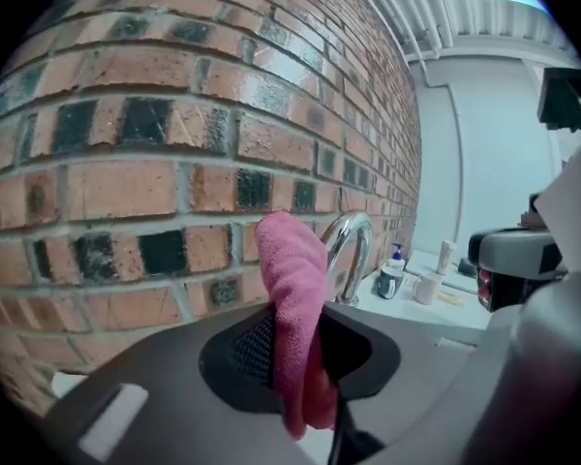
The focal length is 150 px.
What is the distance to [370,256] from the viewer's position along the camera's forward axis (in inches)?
17.56

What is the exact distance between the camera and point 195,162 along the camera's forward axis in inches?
4.55

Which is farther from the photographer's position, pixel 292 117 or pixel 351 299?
pixel 351 299

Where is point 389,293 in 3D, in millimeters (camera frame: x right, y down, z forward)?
(306, 188, 382)

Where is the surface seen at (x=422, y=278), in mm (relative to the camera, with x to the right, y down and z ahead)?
(435, 152, 372)

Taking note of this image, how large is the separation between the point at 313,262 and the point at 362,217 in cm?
8.9

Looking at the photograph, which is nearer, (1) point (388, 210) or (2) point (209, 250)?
(2) point (209, 250)

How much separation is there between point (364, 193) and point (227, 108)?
1.065 feet

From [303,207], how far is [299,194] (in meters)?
0.02

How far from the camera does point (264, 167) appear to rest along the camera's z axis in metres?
0.16

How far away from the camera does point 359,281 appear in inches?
8.77

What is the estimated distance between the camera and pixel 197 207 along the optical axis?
0.13 metres

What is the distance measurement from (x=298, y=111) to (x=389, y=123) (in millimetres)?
447

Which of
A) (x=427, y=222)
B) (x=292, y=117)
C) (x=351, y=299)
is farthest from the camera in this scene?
(x=427, y=222)

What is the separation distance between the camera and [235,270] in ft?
0.55

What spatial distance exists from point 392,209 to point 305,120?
0.52 metres

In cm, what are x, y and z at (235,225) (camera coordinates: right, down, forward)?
(-6.1, -0.8, 15.7)

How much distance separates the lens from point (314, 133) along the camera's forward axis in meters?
0.19

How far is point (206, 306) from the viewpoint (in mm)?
153

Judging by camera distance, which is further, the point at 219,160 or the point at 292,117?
the point at 292,117

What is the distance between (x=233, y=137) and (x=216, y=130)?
0.063 ft

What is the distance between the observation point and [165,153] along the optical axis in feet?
0.32

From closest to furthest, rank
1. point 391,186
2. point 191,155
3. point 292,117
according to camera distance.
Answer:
point 191,155 → point 292,117 → point 391,186
